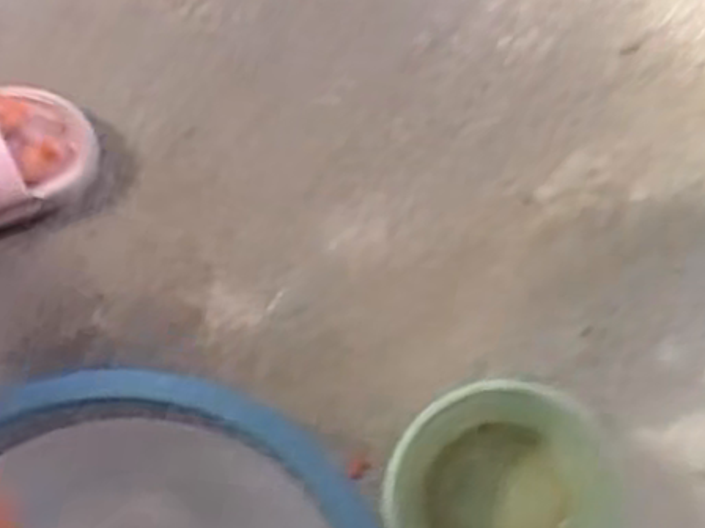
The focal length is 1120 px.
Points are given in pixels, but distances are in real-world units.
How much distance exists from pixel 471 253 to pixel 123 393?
0.892ft

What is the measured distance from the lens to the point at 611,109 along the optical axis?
83.1 cm

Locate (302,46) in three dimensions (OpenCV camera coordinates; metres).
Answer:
(-0.038, -0.167, 0.856)

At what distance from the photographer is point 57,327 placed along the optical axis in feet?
2.774

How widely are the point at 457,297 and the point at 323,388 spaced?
11.9cm

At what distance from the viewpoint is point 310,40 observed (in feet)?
2.807

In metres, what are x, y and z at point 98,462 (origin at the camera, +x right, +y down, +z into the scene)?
(-0.168, 0.132, 0.772)

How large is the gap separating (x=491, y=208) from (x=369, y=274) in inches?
4.11

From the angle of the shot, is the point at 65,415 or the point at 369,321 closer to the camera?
the point at 65,415

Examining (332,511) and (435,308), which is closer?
(332,511)

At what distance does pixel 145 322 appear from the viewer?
844 millimetres

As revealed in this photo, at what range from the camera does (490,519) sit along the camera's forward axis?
2.633 ft

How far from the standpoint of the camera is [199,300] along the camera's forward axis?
2.766 ft

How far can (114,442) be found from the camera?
76.9 cm

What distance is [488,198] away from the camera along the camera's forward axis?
32.65 inches

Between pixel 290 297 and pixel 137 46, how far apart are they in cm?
23.0

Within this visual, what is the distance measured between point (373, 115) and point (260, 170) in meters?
0.096

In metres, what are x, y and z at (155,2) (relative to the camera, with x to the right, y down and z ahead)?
(-0.154, -0.205, 0.878)

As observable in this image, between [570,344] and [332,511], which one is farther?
[570,344]

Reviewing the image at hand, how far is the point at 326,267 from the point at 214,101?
0.155 m

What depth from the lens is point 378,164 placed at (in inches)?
33.07
